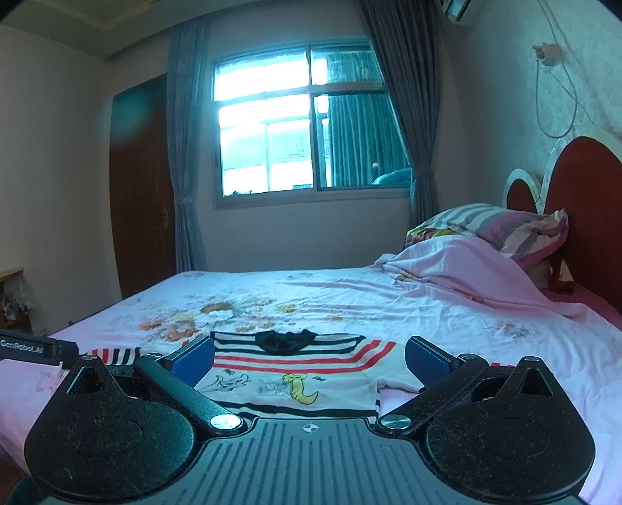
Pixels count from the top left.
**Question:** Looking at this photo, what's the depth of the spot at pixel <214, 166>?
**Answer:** 227.2 cm from the camera.

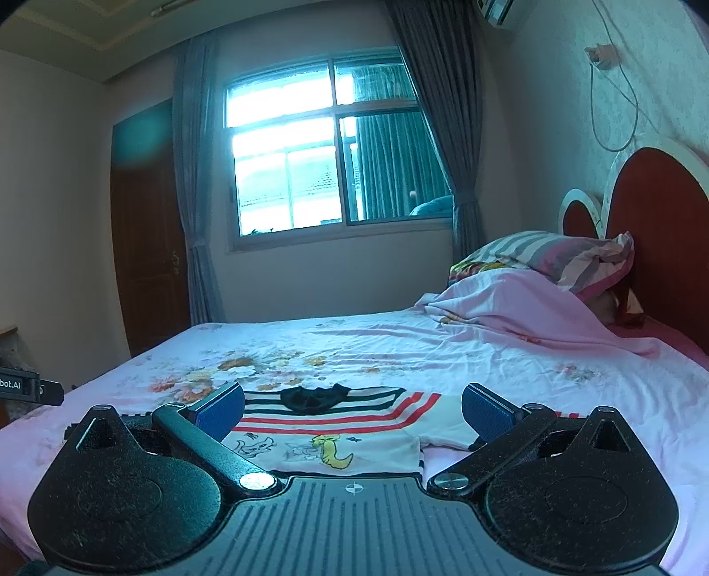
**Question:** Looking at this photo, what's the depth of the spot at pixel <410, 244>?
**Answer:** 217.0 cm from the camera.

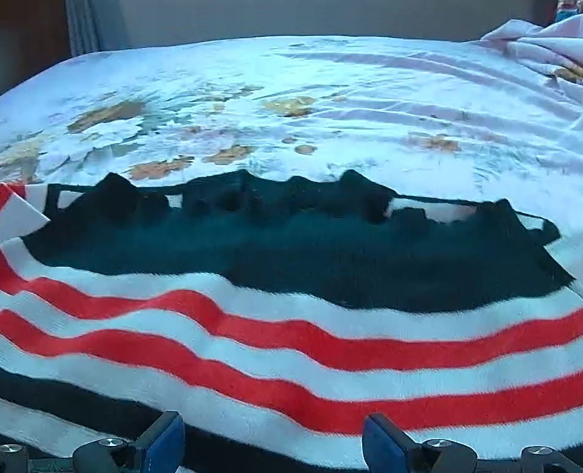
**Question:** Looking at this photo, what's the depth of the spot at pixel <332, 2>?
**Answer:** 160.9 cm from the camera.

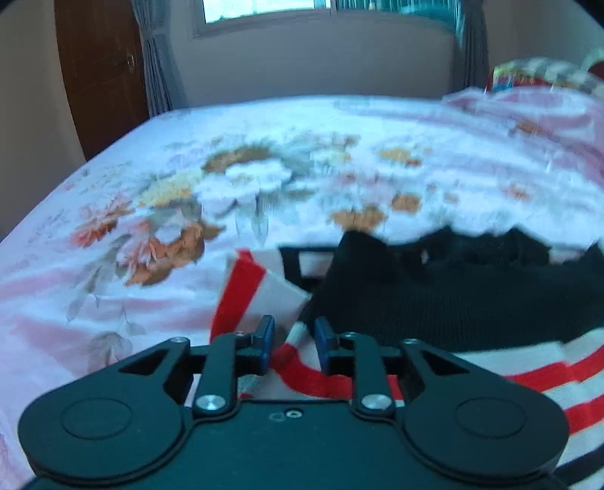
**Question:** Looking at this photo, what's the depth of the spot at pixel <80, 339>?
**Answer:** 19.1 cm from the camera.

